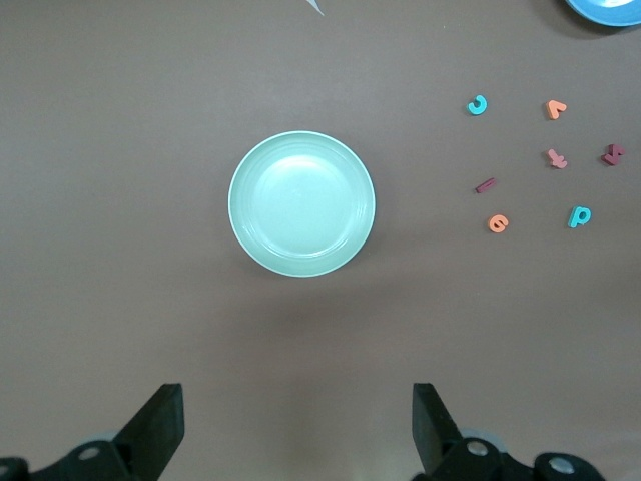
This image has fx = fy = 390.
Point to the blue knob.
Not in frame
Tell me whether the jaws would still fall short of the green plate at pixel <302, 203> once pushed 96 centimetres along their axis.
No
